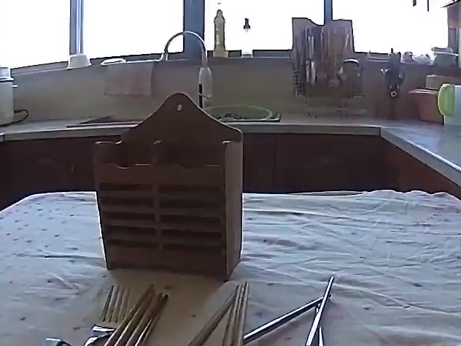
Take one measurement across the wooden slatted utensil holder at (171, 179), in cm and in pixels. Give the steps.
Actual span ≈ 19.1 cm
Edge pixels: (166, 270), (168, 98)
Apparent span = sqrt((168 - 166)^2 + (270 - 98)^2) = 172 px
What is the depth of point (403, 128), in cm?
142.3
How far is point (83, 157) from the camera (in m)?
1.565
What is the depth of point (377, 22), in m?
2.048
